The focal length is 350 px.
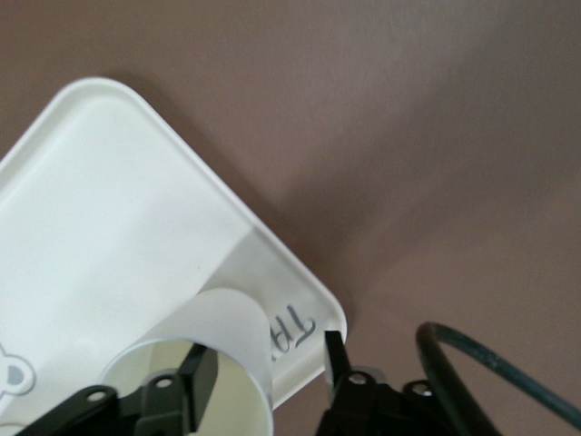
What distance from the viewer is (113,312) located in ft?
0.746

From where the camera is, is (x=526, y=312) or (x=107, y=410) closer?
(x=107, y=410)

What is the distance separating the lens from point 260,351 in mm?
159

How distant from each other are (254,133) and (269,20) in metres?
0.061

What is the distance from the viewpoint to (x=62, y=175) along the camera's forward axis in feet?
0.684

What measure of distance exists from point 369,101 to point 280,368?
17.4cm

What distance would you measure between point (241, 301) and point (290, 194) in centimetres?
6.9

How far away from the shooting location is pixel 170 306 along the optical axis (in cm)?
22.5

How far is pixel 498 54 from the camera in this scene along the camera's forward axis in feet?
0.624

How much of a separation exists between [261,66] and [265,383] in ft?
0.530

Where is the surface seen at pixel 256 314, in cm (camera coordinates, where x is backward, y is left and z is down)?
(-20.0, 2.1, 5.4)

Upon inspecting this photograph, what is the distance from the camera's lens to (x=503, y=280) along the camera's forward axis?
21.6cm

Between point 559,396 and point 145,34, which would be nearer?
point 145,34

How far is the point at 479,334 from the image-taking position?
22.5 centimetres

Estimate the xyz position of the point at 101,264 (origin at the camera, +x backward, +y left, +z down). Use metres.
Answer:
(-0.220, 0.121, 0.029)

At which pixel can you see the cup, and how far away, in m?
(226, 331), 0.152 m

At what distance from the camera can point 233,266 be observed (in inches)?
8.53

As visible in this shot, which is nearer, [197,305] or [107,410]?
[107,410]
